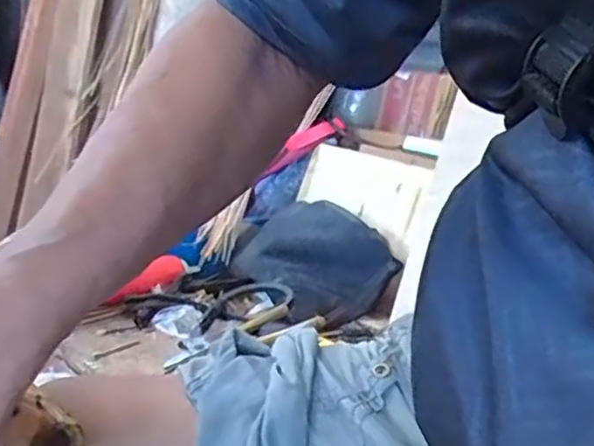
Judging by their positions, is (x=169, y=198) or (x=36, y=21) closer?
(x=169, y=198)

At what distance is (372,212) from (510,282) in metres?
0.733

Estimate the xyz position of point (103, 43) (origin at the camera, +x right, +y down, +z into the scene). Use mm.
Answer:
(-455, -422, 1518)

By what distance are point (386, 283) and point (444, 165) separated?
0.181 meters

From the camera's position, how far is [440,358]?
271mm

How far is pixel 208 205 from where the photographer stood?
0.313 metres

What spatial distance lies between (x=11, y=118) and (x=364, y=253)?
3.607 ft

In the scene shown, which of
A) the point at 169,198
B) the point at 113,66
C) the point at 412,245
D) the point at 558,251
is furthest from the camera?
the point at 113,66

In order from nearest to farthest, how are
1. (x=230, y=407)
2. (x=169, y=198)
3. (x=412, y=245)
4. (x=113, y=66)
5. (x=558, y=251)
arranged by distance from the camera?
(x=558, y=251) < (x=169, y=198) < (x=230, y=407) < (x=412, y=245) < (x=113, y=66)

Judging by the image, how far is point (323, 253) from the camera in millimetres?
905

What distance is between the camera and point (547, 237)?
251 mm

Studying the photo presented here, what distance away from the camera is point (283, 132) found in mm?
347

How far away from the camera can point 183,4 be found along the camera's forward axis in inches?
56.10

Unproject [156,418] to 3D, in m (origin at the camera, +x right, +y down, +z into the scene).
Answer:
(-0.088, 0.122, 0.403)

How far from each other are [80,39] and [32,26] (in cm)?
18.5

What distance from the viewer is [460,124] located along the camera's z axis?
88.1 cm

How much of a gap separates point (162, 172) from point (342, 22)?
10.6cm

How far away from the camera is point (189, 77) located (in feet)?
0.993

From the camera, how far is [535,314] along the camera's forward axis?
23.9 cm

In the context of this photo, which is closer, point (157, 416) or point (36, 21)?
point (157, 416)

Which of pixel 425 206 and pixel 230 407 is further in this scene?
pixel 425 206

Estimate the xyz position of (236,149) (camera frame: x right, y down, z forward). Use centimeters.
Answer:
(-3.0, -3.6, 31.6)

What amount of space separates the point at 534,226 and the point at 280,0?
14.9cm
